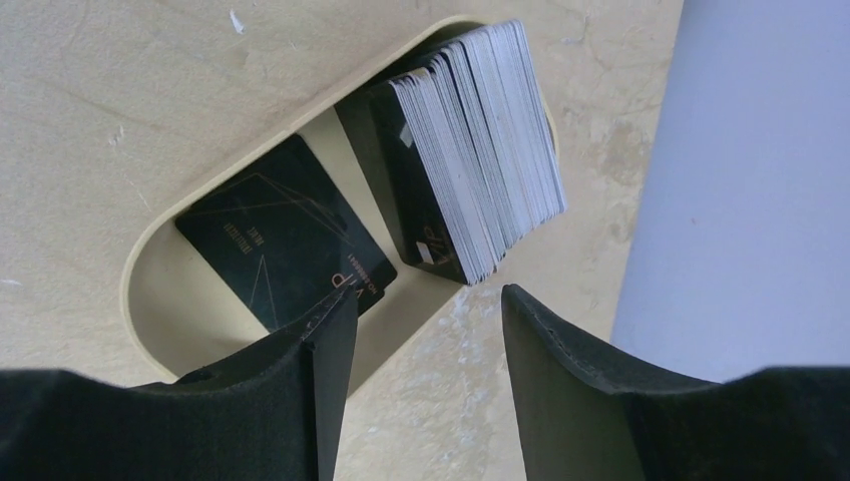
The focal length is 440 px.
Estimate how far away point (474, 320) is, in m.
0.267
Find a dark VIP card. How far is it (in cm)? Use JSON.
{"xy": [276, 230], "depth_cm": 19.0}
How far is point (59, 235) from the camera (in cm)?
15.4
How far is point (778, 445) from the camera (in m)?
0.035
